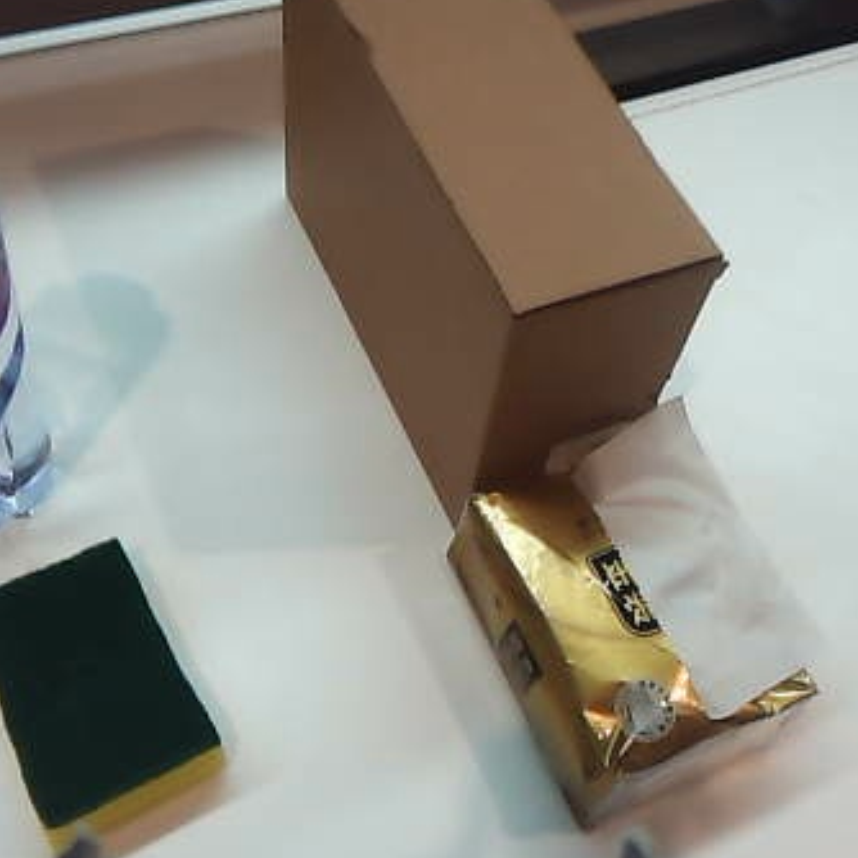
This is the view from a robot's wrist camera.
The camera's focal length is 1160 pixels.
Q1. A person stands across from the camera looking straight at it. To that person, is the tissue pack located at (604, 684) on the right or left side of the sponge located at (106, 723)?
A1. left

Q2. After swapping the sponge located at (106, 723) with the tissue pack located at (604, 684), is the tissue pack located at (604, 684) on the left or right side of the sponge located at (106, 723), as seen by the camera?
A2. left

